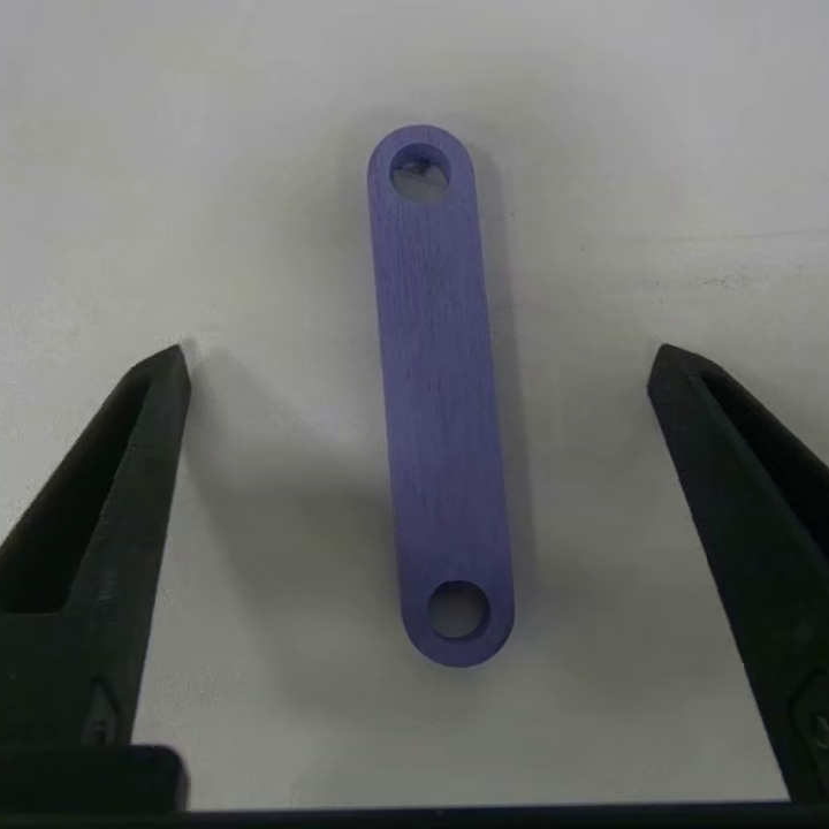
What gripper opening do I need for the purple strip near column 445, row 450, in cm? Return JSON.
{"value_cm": 1.8}
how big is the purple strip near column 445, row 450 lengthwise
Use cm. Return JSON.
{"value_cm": 8.8}
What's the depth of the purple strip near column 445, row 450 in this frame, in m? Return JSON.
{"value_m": 0.119}
